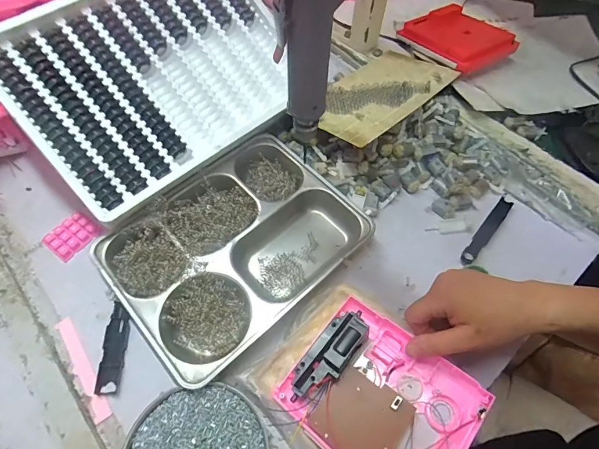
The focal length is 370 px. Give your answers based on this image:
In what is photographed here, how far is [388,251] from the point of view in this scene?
476mm

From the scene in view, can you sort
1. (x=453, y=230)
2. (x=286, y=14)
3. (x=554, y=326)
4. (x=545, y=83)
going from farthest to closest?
(x=545, y=83)
(x=453, y=230)
(x=554, y=326)
(x=286, y=14)

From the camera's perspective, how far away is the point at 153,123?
46.1 cm

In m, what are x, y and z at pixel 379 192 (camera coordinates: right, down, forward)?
(0.111, -0.044, 0.506)

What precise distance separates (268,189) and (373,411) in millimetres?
290

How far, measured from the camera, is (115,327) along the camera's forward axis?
0.420m

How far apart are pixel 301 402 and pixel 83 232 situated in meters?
0.349

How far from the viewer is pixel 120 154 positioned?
1.457 feet

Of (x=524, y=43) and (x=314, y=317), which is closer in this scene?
(x=314, y=317)

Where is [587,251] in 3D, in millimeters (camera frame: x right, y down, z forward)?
(371, 35, 472)

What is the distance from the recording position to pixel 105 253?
16.80 inches

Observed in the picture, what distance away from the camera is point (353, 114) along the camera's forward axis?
50.9 cm

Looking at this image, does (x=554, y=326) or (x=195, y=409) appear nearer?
(x=554, y=326)

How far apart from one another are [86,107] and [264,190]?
235 mm

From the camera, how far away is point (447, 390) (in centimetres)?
34.8

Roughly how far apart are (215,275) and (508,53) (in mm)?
602

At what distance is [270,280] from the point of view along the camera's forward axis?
450 millimetres

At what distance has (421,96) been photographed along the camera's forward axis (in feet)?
1.765

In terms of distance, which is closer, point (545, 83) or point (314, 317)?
point (314, 317)

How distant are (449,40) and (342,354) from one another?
0.544 meters

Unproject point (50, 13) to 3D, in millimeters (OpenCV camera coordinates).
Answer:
(-297, -253, 438)

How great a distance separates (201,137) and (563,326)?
1.460 feet

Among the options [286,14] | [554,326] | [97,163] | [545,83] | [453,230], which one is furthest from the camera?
[545,83]
